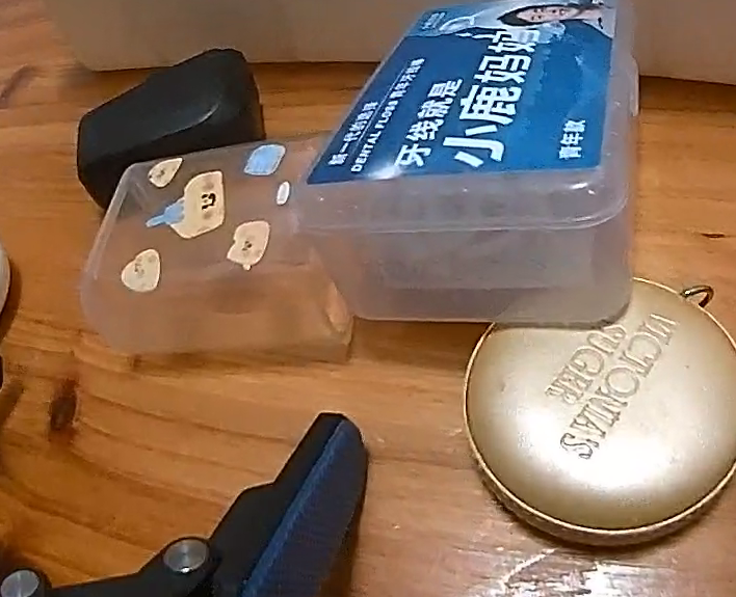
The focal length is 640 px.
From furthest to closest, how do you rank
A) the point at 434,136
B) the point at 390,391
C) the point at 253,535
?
the point at 390,391 > the point at 434,136 > the point at 253,535

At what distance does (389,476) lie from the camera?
0.404 feet

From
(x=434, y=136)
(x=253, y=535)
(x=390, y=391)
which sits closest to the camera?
(x=253, y=535)

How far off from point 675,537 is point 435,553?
0.044 metres

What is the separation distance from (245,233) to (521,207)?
0.059 meters

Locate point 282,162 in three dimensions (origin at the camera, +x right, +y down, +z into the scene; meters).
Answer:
(-0.020, -0.029, 0.139)

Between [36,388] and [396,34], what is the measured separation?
0.143 m

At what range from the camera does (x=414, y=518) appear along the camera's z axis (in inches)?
4.61

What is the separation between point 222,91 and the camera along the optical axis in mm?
171

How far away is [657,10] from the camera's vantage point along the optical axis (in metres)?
0.143

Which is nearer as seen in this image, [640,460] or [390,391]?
[640,460]

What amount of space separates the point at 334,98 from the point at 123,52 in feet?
0.315

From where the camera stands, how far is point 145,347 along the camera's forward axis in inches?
5.63

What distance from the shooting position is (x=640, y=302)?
10.8 cm

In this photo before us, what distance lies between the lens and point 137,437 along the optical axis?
14.3cm

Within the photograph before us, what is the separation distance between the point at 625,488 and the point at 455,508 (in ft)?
0.112

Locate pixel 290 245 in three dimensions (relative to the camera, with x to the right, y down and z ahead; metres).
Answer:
(-0.015, -0.010, 0.125)

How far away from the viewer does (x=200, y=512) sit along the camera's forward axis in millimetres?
129

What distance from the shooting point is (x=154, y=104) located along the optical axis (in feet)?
0.577

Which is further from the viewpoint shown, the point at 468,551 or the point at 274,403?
the point at 274,403

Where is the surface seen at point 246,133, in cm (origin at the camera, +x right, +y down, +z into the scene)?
(-3.5, -4.5, 17.5)

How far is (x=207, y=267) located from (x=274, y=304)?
0.016m

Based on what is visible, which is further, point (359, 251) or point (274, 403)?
point (274, 403)
